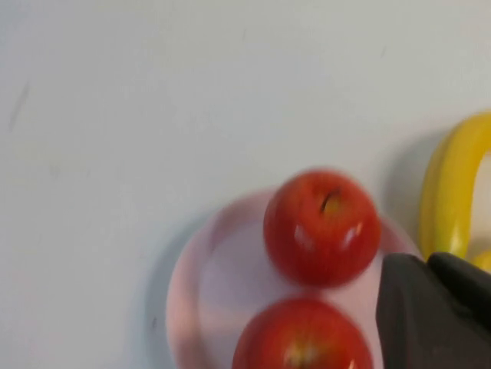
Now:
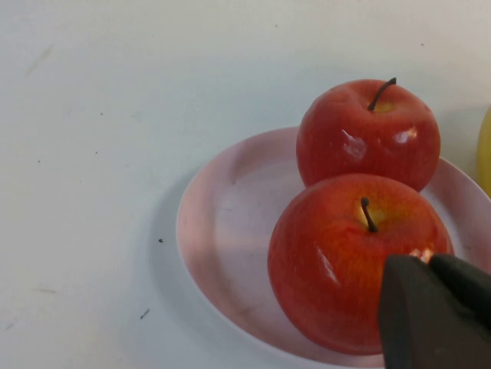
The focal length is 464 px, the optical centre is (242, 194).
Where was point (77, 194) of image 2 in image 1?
[79, 275]
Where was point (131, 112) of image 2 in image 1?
[114, 176]
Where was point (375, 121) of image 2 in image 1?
[325, 226]
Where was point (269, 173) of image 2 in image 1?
[243, 236]
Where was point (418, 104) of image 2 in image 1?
[361, 202]
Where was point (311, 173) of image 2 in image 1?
[275, 260]
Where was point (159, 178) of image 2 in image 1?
[148, 250]
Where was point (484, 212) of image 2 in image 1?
hidden
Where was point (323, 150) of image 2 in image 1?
[284, 246]
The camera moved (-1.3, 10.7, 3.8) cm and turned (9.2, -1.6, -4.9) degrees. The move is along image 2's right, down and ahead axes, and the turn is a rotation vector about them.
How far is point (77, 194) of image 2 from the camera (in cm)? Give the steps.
Same point in image 1: (79, 275)
Lens distortion: small
Corrected for the turn = (79, 275) rotated by (-9.2, 1.6, 4.9) degrees = (78, 339)
Parallax in y = 339 - 194 = 145 px
Pixels from centre = 339 - 194 = 145 px
Depth = (focal length * move down - pixels from centre * move ahead) / parallax = (464 * 10.7 - 145 * 3.8) / 145 = (4964.8 - 551) / 145 = 4413.8 / 145 = 30.4 cm
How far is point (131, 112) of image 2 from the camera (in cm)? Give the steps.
Same point in image 1: (114, 176)
Lens distortion: small
Corrected for the turn = (114, 176) rotated by (-9.2, 1.6, 4.9) degrees = (126, 240)
Parallax in y = 240 - 112 = 128 px
Pixels from centre = 240 - 194 = 46 px
Depth = (focal length * move down - pixels from centre * move ahead) / parallax = (464 * 10.7 - 46 * 3.8) / 128 = (4964.8 - 174.8) / 128 = 4790 / 128 = 37.4 cm
